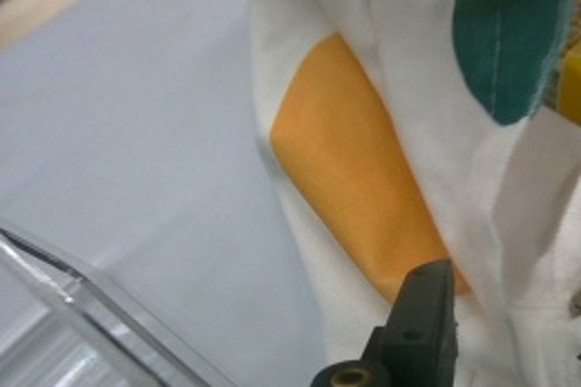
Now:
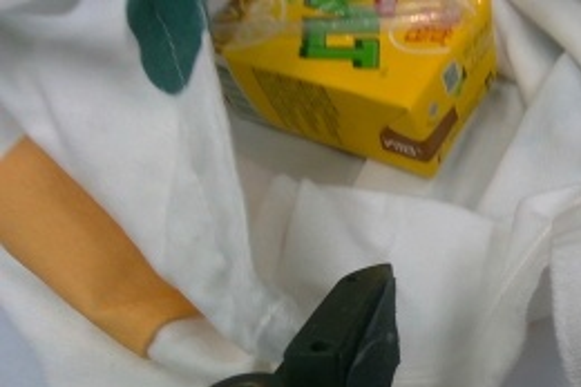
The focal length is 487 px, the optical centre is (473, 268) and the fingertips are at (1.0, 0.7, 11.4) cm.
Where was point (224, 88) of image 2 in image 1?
[544, 93]
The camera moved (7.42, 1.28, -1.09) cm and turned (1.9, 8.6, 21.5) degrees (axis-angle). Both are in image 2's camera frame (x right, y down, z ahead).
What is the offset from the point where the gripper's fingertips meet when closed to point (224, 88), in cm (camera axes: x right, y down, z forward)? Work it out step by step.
Same point in image 1: (544, 93)
Lens distortion: small
Corrected for the turn = (544, 93) rotated by (-1.9, -8.6, -21.5) degrees = (407, 111)
Disparity in x = 407 - 224 = 183 px
Pixels from centre = 407 - 473 = -66 px
Depth = (focal length * move right - pixels from centre * move ahead) / disparity = (487 * 7.42 - (-66) * (-1.09)) / 183 = (3613.54 - 71.94) / 183 = 3541.6 / 183 = 19.4 cm
Right of the camera = (x - centre x) * depth / focal length = (224 - 473) * 19.4 / 487 = -9.9 cm
Down from the camera = (y - centre y) * depth / focal length = (88 - 268) * 19.4 / 487 = -7.2 cm
Offset = (right, down, depth) - fingertips = (-9.9, -7.2, 19.4) - (1.0, 0.7, 11.4) = (-10.9, -7.9, 8.0) cm
Between the fingers? no
